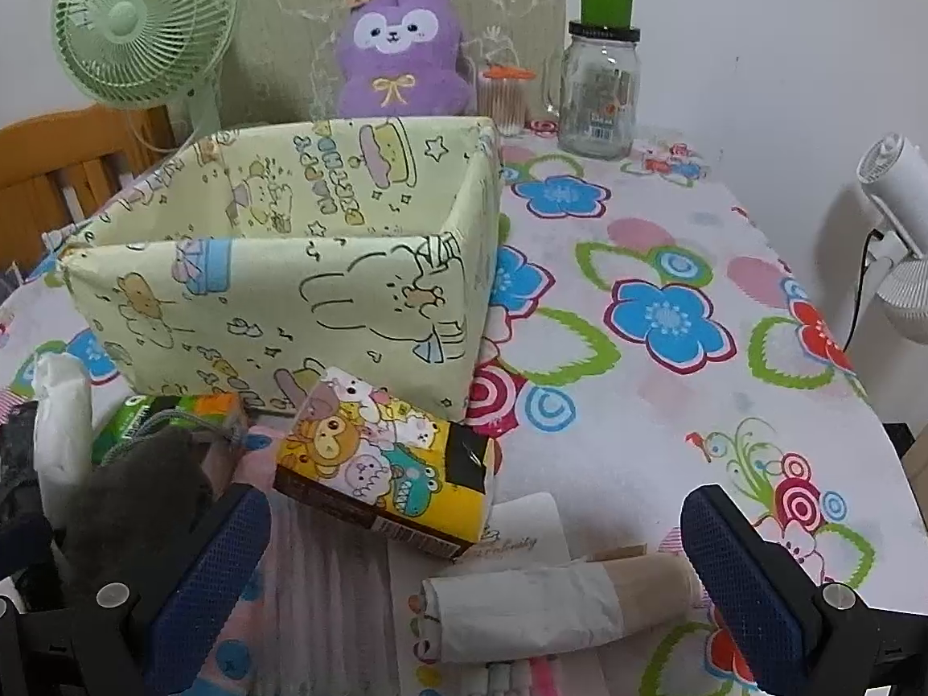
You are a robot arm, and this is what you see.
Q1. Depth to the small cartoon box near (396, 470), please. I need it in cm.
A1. about 16.5 cm

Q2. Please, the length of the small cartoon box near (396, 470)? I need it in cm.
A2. about 7.5 cm

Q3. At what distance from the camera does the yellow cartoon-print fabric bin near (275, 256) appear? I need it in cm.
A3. about 16.3 cm

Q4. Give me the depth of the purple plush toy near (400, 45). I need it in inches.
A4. about 17.1 in

